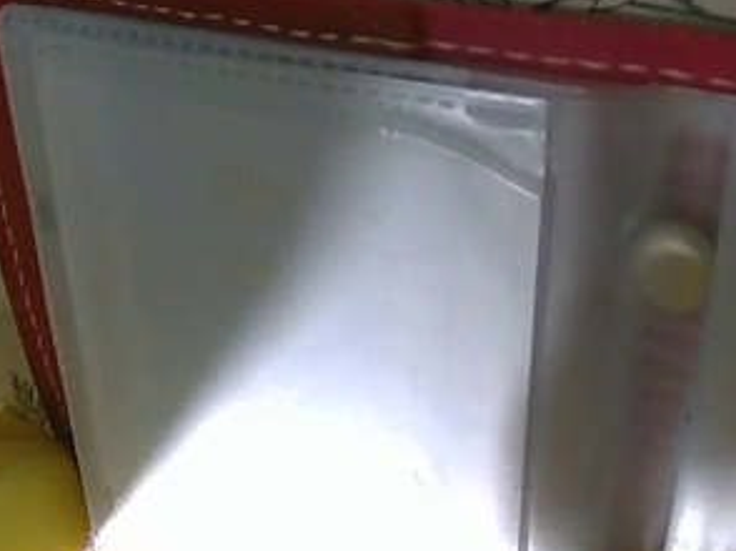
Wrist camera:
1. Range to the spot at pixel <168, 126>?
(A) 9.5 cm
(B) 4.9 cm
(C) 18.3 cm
A
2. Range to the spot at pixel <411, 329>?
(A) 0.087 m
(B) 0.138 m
A
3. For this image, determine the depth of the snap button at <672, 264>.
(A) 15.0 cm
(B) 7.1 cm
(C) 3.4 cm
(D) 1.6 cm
B
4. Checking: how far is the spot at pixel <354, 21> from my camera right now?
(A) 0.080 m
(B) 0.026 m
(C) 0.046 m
A
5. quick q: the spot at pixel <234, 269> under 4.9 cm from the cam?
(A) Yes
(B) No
B
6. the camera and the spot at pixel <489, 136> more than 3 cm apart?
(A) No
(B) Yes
B
